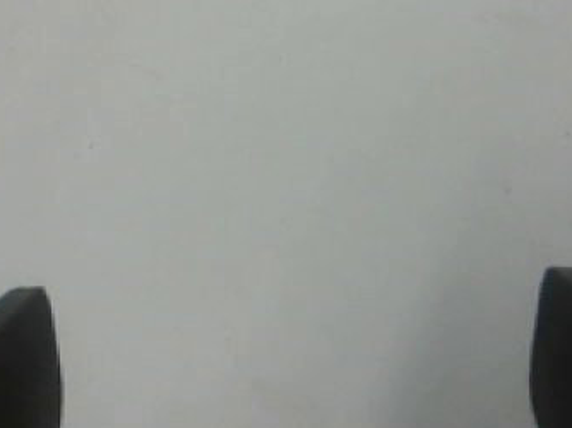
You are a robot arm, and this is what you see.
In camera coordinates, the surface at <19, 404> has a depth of ten centimetres.
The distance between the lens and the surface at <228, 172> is thirty centimetres.
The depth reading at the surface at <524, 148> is twenty-nine centimetres.
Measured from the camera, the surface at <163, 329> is twenty-nine centimetres away.
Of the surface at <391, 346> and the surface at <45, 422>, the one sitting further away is the surface at <391, 346>.
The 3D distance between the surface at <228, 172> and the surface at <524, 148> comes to ten centimetres.
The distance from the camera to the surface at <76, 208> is thirty centimetres.
